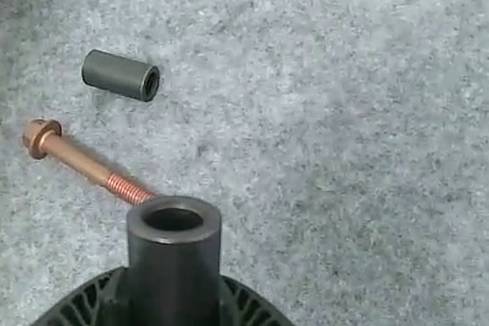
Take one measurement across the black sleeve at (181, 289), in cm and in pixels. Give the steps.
True size ≈ 2.0 cm
Endpoints: (127, 288), (218, 290)
Apparent size = √((218 - 127)² + (290 - 288)²) = 91 px
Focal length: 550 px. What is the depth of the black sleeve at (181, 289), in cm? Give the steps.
Distance from the camera = focal length × true size / apparent size = 550 × 2.0 / 91 = 12.1 cm
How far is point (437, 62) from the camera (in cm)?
25.8
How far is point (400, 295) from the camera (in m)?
0.22
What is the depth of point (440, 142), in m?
0.24
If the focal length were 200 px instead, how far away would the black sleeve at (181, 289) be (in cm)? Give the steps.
Distance from the camera = focal length × true size / apparent size = 200 × 2.0 / 91 = 4.4 cm
